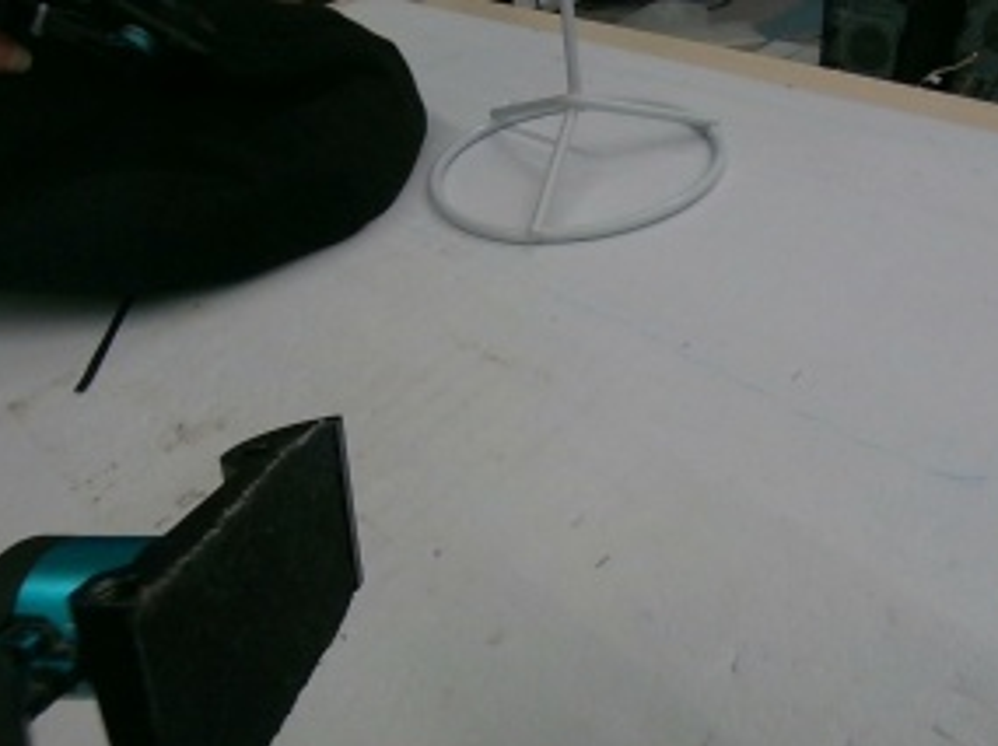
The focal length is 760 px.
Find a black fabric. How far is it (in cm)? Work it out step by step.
Pixel: (96, 176)
Edge pixels: (122, 59), (166, 290)
Apparent size = √((166 - 122)² + (290 - 59)²) = 235 px
Real size ≈ 9.3 cm
Distance = focal length × real size / apparent size = 760 × 9.3 / 235 = 30.1 cm
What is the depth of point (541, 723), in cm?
16.3
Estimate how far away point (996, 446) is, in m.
0.206
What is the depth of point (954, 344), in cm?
23.8
